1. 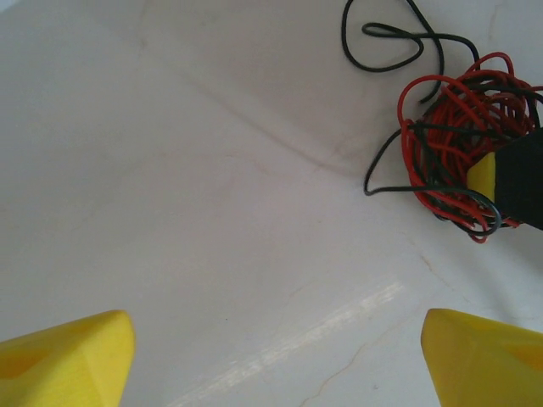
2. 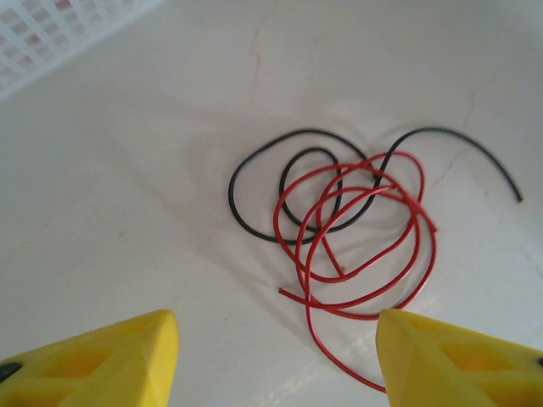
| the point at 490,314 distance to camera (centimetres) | 23.0 |
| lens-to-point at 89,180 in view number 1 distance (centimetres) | 22.0 |
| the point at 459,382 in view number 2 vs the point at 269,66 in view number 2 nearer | point at 459,382 in view number 2 |
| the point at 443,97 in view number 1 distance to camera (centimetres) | 23.5 |
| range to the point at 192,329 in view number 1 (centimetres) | 22.6 |
